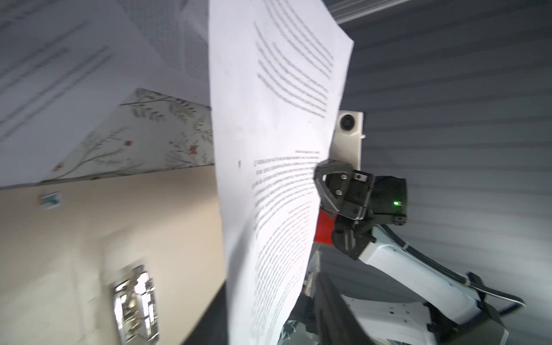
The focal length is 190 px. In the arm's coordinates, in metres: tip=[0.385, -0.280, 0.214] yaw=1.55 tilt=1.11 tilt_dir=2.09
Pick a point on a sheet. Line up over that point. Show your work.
Sheet: pixel (280, 47)
Going straight down, the gripper lands at: (102, 230)
Offset right in the image ~ 0.009 m
Offset up in the image ~ 0.114 m
Image right, in the arm's axes = (cos(yaw), sin(yaw)) = (cos(1.55), sin(1.55)) = (0.021, 1.000)
Image up, in the arm's axes = (-sin(yaw), cos(yaw)) = (-1.000, 0.021)
Move = offset right * image right + offset up * image up = 0.009 * (0.021, 1.000) + 0.114 * (-1.000, 0.021) = (-0.114, 0.011) m
New position = tip + move = (0.385, -0.280) + (-0.114, 0.011) = (0.271, -0.269) m
Distance to move = sqrt((-0.114)**2 + 0.011**2) = 0.115 m
Lined up before moving (within 0.02 m)? 0.115 >= 0.02, so no
